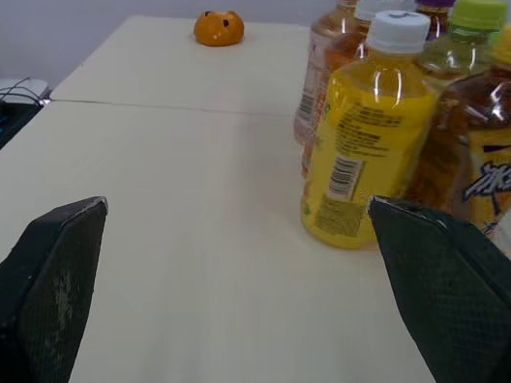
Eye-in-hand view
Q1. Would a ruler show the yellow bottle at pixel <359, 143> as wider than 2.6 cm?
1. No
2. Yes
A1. 2

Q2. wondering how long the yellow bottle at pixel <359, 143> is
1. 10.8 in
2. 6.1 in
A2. 2

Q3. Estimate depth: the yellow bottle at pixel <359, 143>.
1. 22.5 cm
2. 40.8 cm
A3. 1

